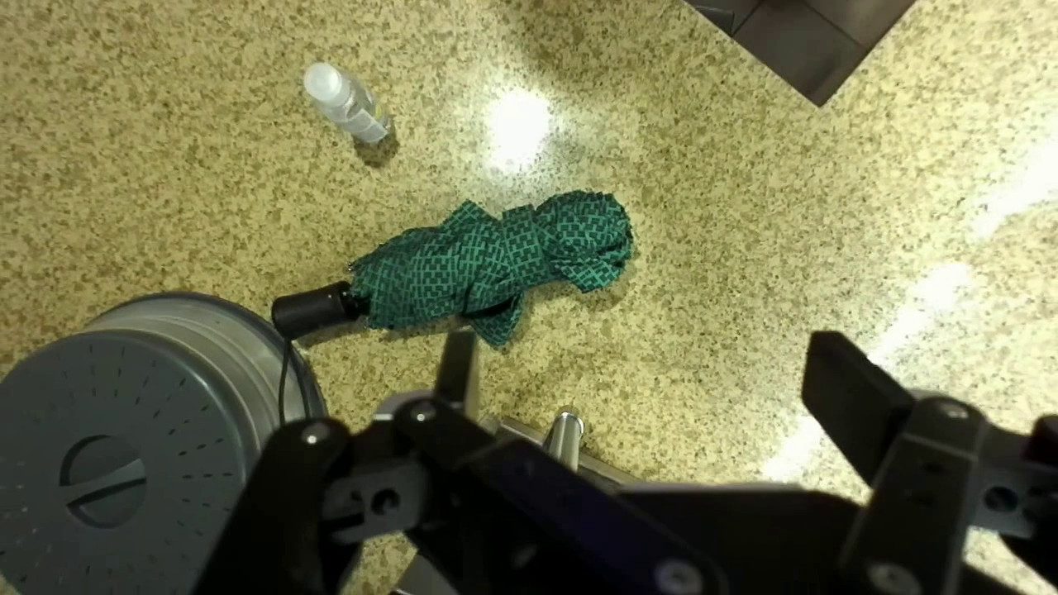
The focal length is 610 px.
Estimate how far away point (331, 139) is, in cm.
49.5
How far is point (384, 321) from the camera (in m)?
0.452
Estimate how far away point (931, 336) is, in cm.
45.4
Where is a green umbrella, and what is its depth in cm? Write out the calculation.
Position in the image: (457, 269)
Edge pixels: (373, 327), (620, 206)
Span in pixels = sqrt((620 - 373)^2 + (327 - 206)^2) = 275 px
Physical span: about 20.3 cm
Distance from the camera = focal length * physical span / span in pixels = 610 * 20.3 / 275 = 45.0 cm
